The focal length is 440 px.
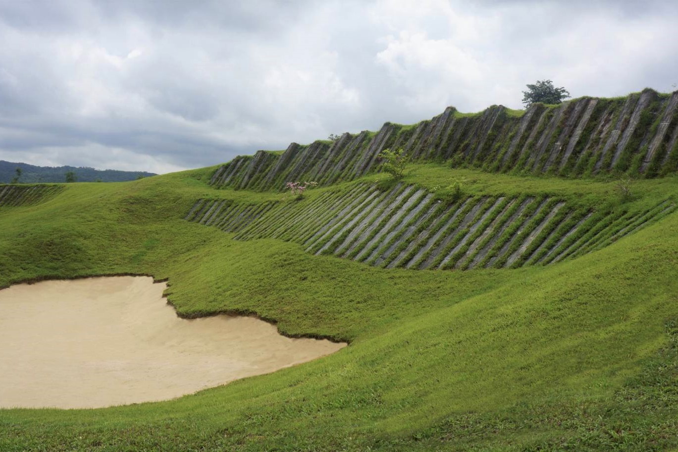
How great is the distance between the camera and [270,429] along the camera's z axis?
8.98 meters

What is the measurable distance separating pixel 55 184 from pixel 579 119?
2495 inches

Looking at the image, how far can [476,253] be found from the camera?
18016 mm

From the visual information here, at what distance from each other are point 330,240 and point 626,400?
1726 cm

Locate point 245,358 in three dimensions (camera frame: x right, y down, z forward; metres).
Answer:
(-3.48, 4.91, 16.53)

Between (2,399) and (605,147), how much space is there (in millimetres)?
25835

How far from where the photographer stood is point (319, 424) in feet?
29.3

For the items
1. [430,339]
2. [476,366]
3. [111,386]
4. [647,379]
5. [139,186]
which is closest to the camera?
[647,379]

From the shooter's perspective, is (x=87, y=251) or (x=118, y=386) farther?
(x=87, y=251)

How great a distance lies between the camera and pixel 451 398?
8.95m

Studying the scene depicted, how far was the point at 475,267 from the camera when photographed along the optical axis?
17406 millimetres

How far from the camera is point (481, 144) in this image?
27125 millimetres

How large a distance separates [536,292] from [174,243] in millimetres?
29415

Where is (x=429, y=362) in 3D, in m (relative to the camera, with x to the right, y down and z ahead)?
(2.19, 3.31, 10.78)

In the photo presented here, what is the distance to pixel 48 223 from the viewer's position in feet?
119

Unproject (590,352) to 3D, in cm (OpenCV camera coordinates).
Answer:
(516, 259, 911)

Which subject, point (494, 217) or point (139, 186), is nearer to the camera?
point (494, 217)

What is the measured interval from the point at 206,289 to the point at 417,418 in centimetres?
1715

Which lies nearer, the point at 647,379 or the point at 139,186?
the point at 647,379

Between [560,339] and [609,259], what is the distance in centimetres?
402

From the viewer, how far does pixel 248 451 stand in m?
8.16

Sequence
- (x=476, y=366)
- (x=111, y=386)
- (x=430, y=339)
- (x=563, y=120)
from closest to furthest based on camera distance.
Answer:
(x=476, y=366), (x=430, y=339), (x=111, y=386), (x=563, y=120)

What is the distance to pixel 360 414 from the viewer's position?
9281mm
